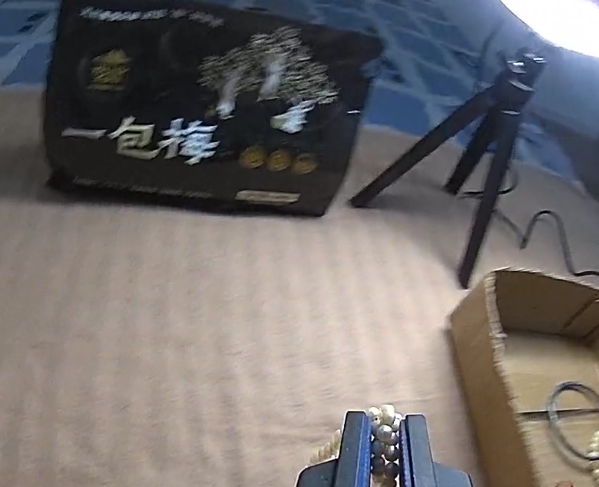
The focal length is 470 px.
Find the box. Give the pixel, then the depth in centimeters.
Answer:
(487,353), 26.9 centimeters

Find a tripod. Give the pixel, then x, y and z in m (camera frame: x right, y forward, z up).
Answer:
(495, 166), at (0.154, 0.354, 0.065)

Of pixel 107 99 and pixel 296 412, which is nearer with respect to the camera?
pixel 296 412

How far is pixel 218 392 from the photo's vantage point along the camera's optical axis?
0.263 metres

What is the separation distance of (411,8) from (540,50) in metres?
0.940

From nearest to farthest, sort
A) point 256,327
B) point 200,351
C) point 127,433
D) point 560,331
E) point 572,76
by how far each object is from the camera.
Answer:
1. point 127,433
2. point 200,351
3. point 256,327
4. point 560,331
5. point 572,76

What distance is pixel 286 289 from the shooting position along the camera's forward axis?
33.2 cm

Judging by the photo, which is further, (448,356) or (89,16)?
(448,356)

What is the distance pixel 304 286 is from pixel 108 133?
0.586 ft

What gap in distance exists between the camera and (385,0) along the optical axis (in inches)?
42.05

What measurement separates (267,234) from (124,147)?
128mm

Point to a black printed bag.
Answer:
(210, 123)

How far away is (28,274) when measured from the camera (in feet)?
0.922

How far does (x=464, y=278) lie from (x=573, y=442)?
0.166m

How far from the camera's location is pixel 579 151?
1.676 metres

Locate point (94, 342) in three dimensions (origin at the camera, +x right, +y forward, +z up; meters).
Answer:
(-0.125, 0.263, -0.055)

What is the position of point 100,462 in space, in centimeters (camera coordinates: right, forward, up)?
(-11.0, 21.5, -10.9)

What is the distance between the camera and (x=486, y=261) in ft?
1.372

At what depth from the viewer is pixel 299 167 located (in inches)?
13.86

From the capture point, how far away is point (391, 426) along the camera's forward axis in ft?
0.369

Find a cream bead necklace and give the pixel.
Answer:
[383, 465]

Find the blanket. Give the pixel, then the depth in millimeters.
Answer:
[72,361], 251 millimeters
